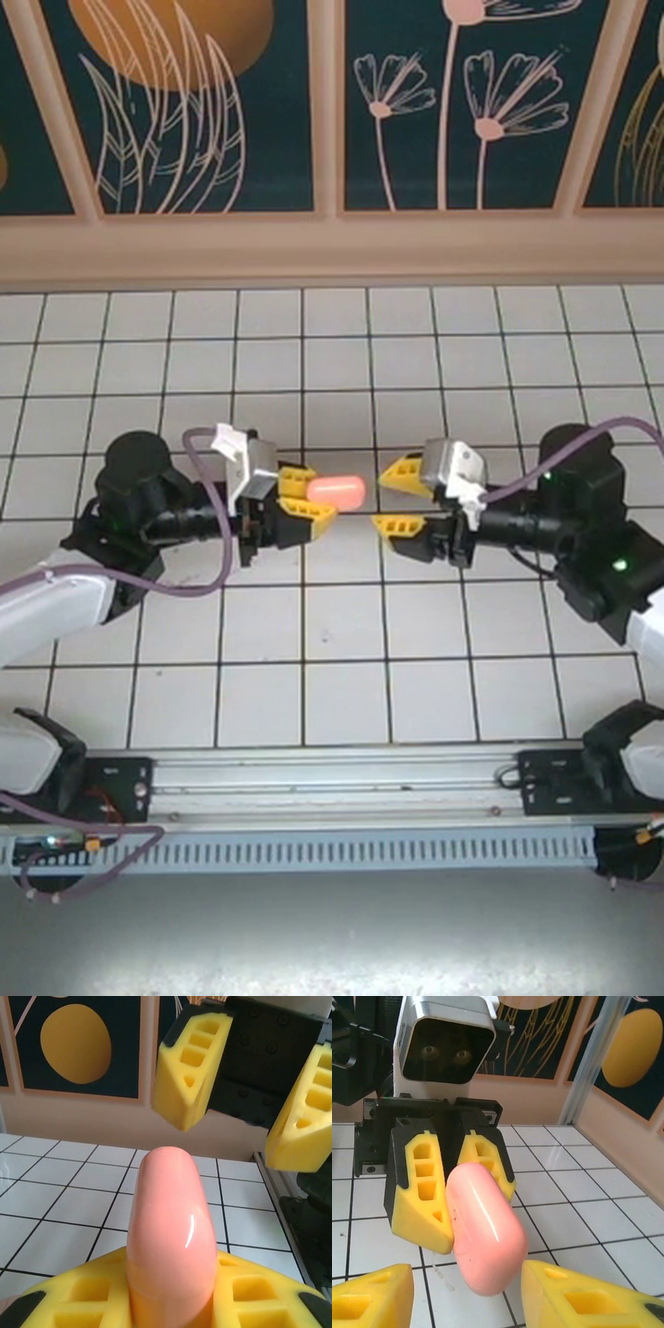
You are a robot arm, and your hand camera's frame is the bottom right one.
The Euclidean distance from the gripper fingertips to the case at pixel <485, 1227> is 2.5 cm.
